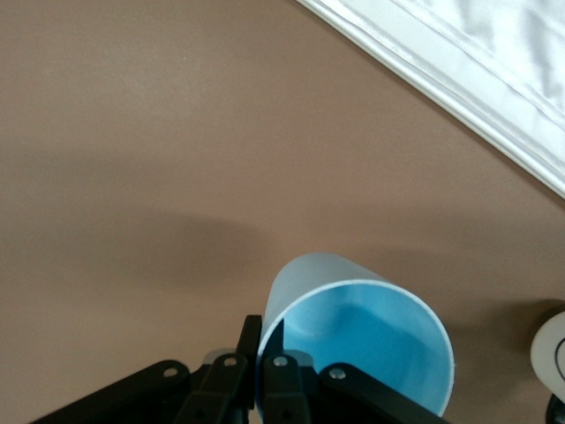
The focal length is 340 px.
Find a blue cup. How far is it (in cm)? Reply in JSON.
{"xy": [344, 315], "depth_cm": 20.9}
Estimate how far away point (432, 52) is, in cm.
28.6
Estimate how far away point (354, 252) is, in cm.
33.1
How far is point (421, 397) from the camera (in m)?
0.149
